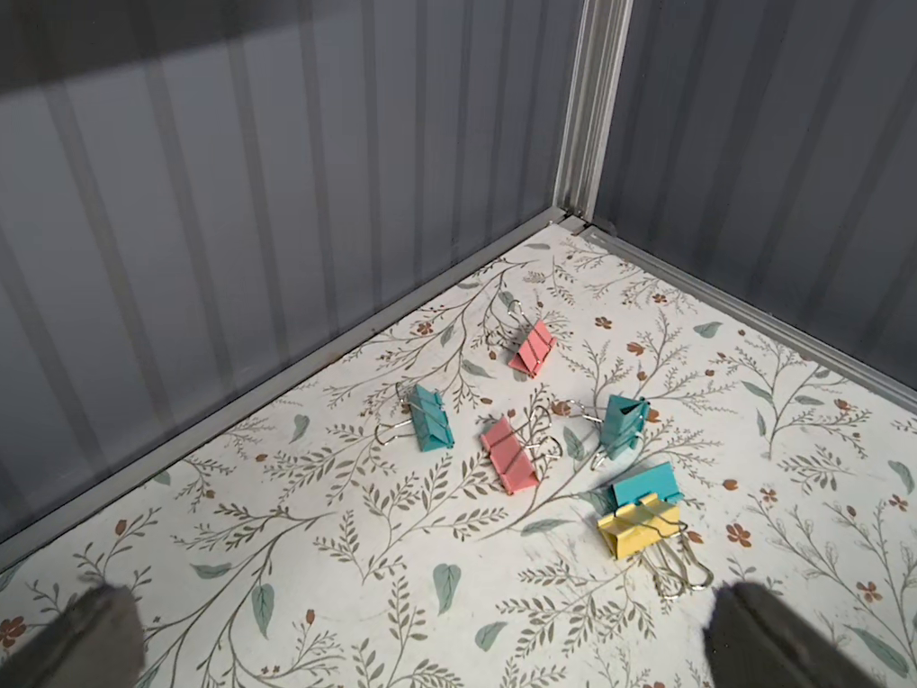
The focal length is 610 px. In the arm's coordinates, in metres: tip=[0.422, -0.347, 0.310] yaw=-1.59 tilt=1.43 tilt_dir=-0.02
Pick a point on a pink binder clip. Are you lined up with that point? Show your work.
Pink binder clip: at (503, 446)
Going straight down, the gripper lands: below the picture
Offset right in the picture ≈ 0.057 m
Offset up in the picture ≈ 0.263 m
Picture right, in the arm's axes = (cos(yaw), sin(yaw)) = (cos(-1.59), sin(-1.59)) = (-0.019, -1.000)
Picture up, in the arm's axes = (-sin(yaw), cos(yaw)) = (1.000, -0.019)
Move = offset right × picture right + offset up × picture up = 0.057 × (-0.019, -1.000) + 0.263 × (1.000, -0.019) = (0.262, -0.062) m
Target = tip + move = (0.422, -0.347) + (0.262, -0.062) = (0.684, -0.409) m
Length of the move = √(0.262² + (-0.062)²) = 0.269 m
Lined up (within 0.02 m)? 0.269 ≥ 0.02, so no
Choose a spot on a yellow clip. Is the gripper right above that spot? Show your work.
Yellow clip: at (647, 521)
Going straight down, the gripper lands: below the picture
Offset right in the picture ≈ 0.144 m
Offset up in the picture ≈ 0.193 m
Picture right, in the arm's axes = (cos(yaw), sin(yaw)) = (cos(-1.59), sin(-1.59)) = (-0.019, -1.000)
Picture up, in the arm's axes = (-sin(yaw), cos(yaw)) = (1.000, -0.019)
Move = offset right × picture right + offset up × picture up = 0.144 × (-0.019, -1.000) + 0.193 × (1.000, -0.019) = (0.190, -0.148) m
Target = tip + move = (0.422, -0.347) + (0.190, -0.148) = (0.612, -0.495) m
Length of the move = √(0.190² + (-0.148)²) = 0.241 m
Lined up (within 0.02 m)? 0.241 ≥ 0.02, so no
